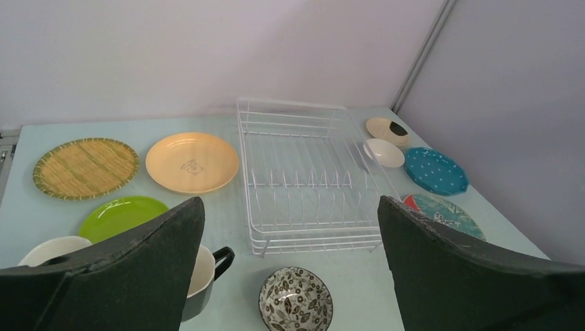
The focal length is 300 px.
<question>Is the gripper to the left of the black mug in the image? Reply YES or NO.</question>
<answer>NO</answer>
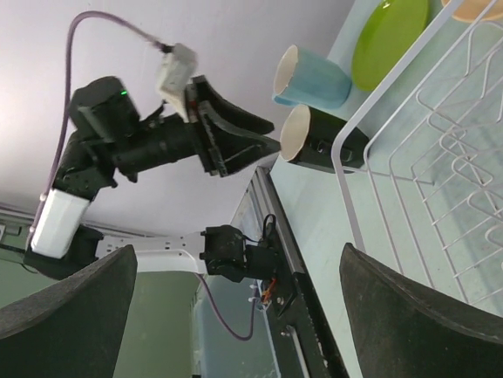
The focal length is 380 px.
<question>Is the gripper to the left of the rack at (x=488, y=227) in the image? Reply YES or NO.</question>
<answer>YES</answer>
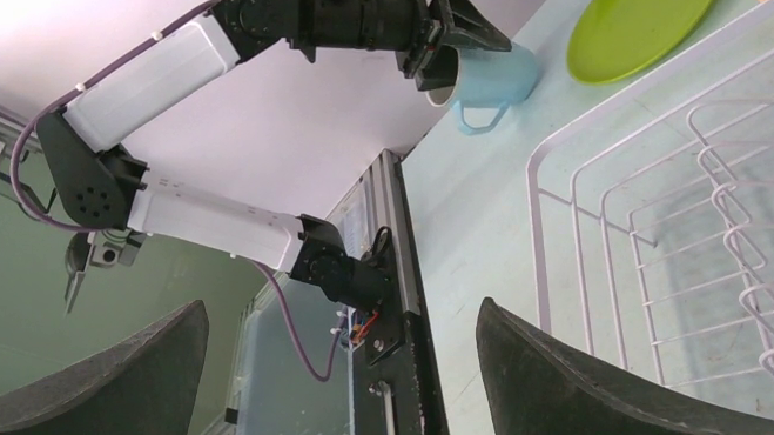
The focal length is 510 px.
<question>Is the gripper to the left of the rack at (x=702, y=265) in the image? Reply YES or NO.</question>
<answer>YES</answer>
